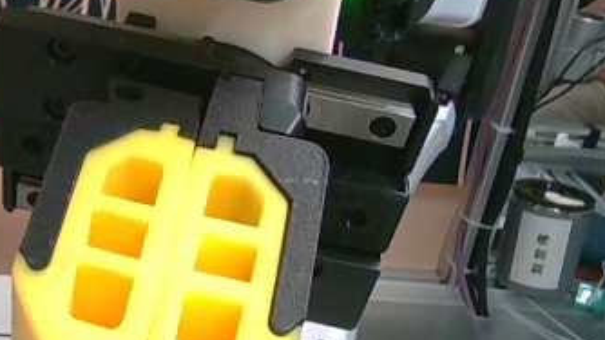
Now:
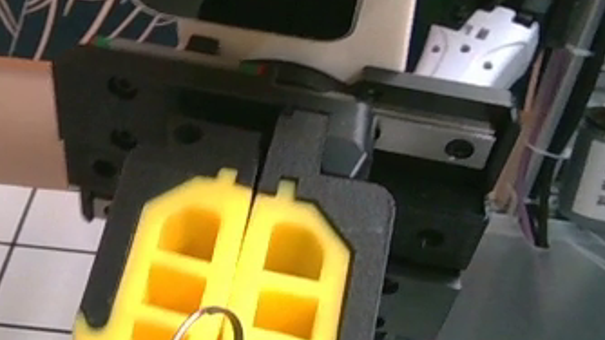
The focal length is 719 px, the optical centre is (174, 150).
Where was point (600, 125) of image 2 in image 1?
[528, 197]
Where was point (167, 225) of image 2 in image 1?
moved
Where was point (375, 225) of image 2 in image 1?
moved
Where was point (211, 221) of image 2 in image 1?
moved
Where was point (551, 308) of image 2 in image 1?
out of view
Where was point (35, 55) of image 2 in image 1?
out of view
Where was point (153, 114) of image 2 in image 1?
moved
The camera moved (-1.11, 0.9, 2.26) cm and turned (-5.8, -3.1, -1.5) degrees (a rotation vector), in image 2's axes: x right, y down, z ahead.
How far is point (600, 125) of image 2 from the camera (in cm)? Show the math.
Same point in image 1: (528, 197)
Lens distortion: small
With the camera's turn undone = (528, 197) rotated by (5.8, 3.1, 1.5) degrees = (576, 134)
Disparity in x = 576 - 600 = -24 px
Pixels from centre = 576 - 174 = 402 px
Depth = (focal length * move right - pixels from centre * move ahead) / disparity = (719 * (-1.11) - 402 * 2.26) / (-24) = (-798.09 - 908.52) / (-24) = -1706.61 / (-24) = 71.1 cm
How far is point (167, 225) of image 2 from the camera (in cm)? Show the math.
Same point in image 1: it moved, so can't triangulate
Depth by eye ~ 13.5 cm
